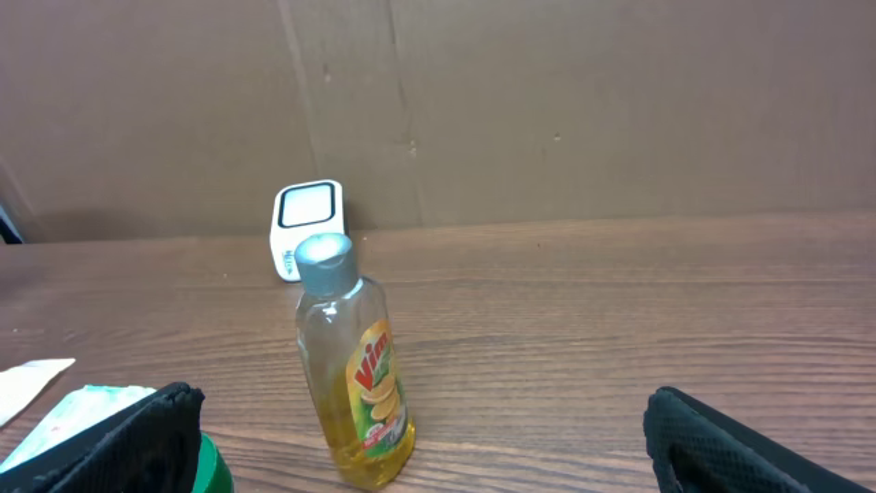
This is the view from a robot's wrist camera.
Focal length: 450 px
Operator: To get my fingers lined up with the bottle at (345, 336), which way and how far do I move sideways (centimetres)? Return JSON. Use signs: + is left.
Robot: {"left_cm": 4.9}
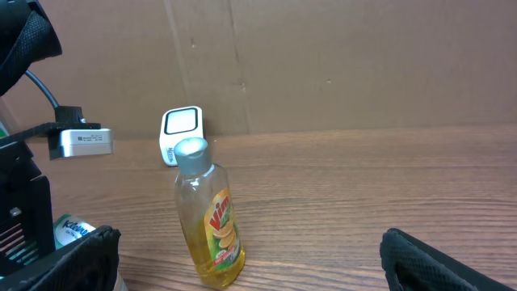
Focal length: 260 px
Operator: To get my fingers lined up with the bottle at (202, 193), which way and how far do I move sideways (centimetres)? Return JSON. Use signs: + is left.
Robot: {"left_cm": 5.0}
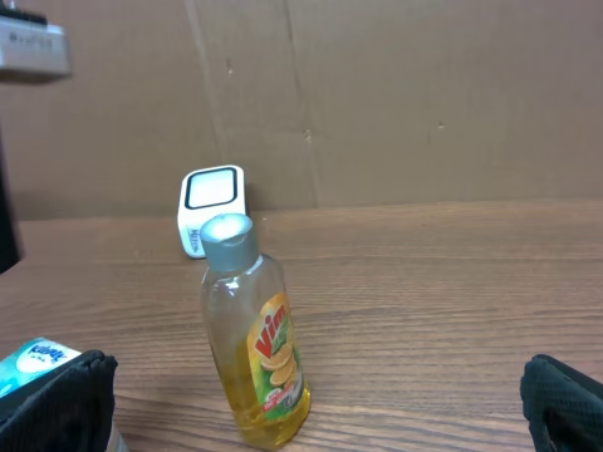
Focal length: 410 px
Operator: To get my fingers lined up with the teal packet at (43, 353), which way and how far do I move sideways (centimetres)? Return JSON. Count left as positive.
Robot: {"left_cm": 16.2}
